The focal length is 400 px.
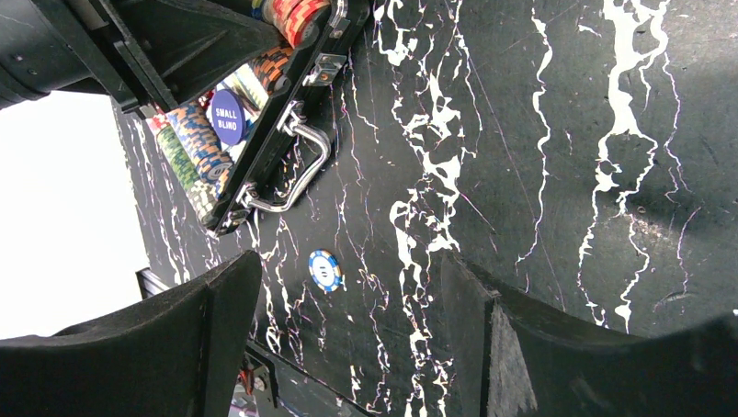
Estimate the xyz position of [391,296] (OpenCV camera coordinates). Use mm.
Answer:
(18, 70, 317)

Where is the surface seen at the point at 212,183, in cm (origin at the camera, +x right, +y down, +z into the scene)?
(-15.3, -2.5, 38.9)

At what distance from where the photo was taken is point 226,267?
0.396 feet

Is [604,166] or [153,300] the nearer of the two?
[153,300]

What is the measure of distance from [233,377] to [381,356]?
241 mm

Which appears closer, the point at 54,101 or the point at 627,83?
the point at 627,83

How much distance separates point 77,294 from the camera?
670mm

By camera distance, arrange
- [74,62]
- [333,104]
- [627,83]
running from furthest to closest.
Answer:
1. [333,104]
2. [74,62]
3. [627,83]

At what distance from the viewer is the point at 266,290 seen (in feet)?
1.474

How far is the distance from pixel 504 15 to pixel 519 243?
0.414 ft

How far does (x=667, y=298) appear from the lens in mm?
190

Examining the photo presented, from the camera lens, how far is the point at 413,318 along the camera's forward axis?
30.7 centimetres

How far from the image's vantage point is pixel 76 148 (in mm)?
634

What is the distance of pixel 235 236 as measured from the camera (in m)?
0.463

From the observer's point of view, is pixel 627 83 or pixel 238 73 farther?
pixel 238 73

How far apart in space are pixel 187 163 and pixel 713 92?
1.338ft

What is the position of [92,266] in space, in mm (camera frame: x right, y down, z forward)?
(-477, 101, 680)

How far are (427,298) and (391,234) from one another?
5.4 cm

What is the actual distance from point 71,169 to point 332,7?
60.3 cm

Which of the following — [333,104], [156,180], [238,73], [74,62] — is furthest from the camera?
[156,180]

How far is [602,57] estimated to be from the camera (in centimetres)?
18.4

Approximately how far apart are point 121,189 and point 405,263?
60.7 centimetres

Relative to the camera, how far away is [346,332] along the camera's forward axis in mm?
368
